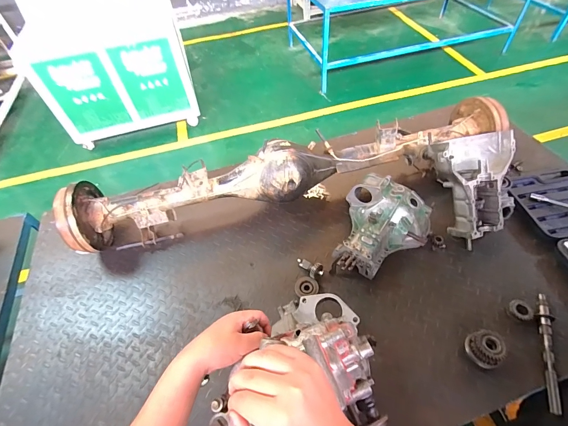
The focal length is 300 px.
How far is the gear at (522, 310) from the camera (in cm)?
82.1
